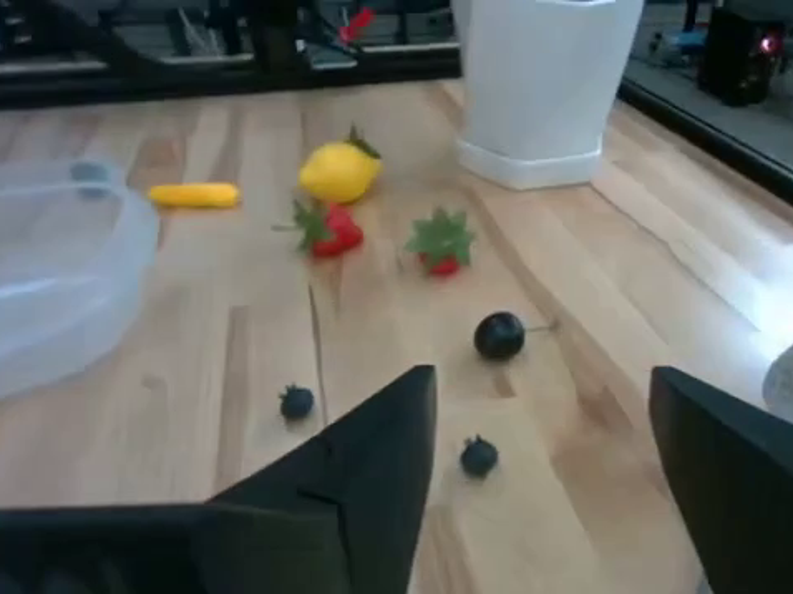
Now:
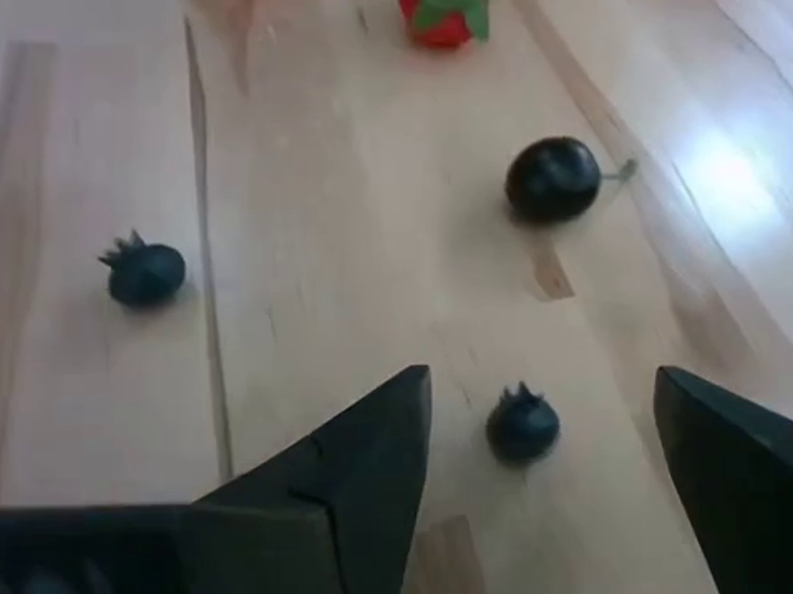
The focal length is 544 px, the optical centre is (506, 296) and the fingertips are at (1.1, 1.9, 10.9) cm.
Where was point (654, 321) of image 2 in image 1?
[566, 405]
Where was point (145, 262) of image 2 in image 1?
[297, 397]
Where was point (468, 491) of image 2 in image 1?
[448, 491]
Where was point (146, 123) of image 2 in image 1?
[292, 336]
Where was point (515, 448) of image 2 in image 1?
[475, 467]
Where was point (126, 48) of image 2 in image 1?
[280, 302]
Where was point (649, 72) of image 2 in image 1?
[579, 266]
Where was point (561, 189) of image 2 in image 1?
[503, 339]
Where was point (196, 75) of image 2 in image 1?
[314, 310]
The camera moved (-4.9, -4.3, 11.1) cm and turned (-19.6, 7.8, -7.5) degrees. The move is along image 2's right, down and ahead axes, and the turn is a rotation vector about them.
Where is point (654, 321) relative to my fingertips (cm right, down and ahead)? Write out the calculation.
Same point in image 1: (566, 405)
Lens distortion: small
Corrected for the turn = (566, 405) rotated by (19.6, -7.8, 7.5) degrees = (489, 219)
Parallax in x = 489 - 654 = -165 px
Pixels from centre = 489 - 506 = -17 px
Depth = (focal length * move right - pixels from centre * move ahead) / parallax = (544 * (-4.9) - (-17) * 11.1) / (-165) = (-2665.6 - (-188.7)) / (-165) = -2476.9 / (-165) = 15.0 cm
Right of the camera = (x - centre x) * depth / focal length = (654 - 506) * 15.0 / 544 = 4.1 cm
Down from the camera = (y - centre y) * depth / focal length = (321 - 296) * 15.0 / 544 = 0.7 cm
Offset = (right, down, depth) - fingertips = (4.1, 0.7, 15.0) - (1.1, 1.9, 10.9) = (3.0, -1.2, 4.1) cm
Between the fingers? no
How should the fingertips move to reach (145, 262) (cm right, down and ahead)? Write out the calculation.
Same point in image 1: (297, 397)
Lens distortion: small
Corrected for the turn = (297, 397) rotated by (19.6, -7.8, 7.5) degrees = (205, 174)
Parallax in y = 174 - 262 = -88 px
Pixels from centre = 174 - 296 = -122 px
Depth = (focal length * move down - pixels from centre * move ahead) / parallax = (544 * (-4.3) - (-122) * 11.1) / (-88) = (-2339.2 - (-1354.2)) / (-88) = -985 / (-88) = 11.2 cm
Right of the camera = (x - centre x) * depth / focal length = (145 - 506) * 11.2 / 544 = -7.4 cm
Down from the camera = (y - centre y) * depth / focal length = (262 - 296) * 11.2 / 544 = -0.7 cm
Offset = (right, down, depth) - fingertips = (-7.4, -0.7, 11.2) - (1.1, 1.9, 10.9) = (-8.5, -2.6, 0.3) cm
Between the fingers? no
